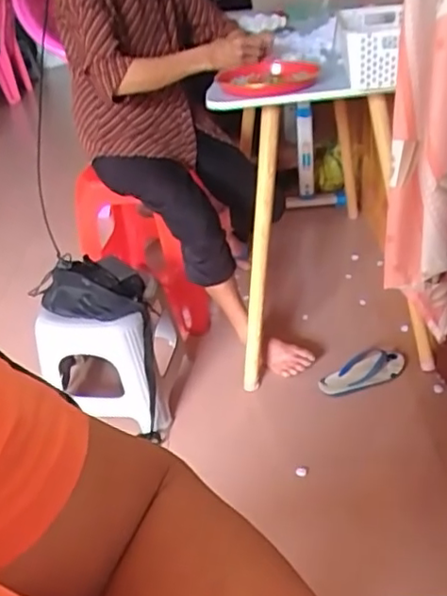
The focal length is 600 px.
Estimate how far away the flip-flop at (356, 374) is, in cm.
156.6
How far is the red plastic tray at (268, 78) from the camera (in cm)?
126.8
